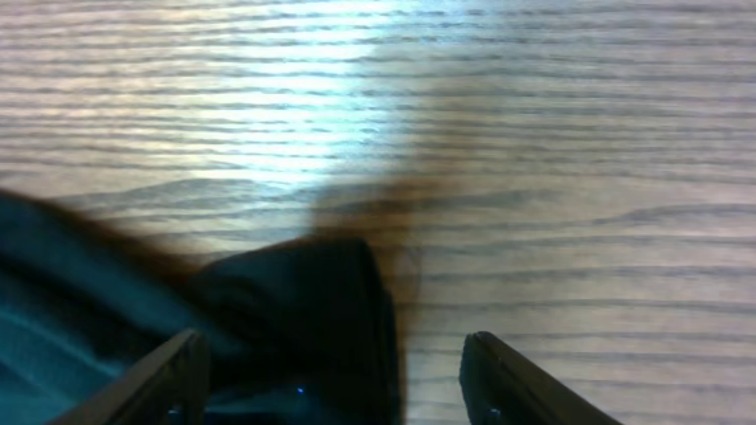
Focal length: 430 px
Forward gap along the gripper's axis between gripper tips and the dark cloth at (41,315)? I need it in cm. 5.4 cm.
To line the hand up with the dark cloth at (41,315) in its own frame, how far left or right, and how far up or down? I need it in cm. Left 11.0 cm, then down 3.6 cm.
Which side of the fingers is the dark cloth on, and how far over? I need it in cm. Left 11.0 cm.
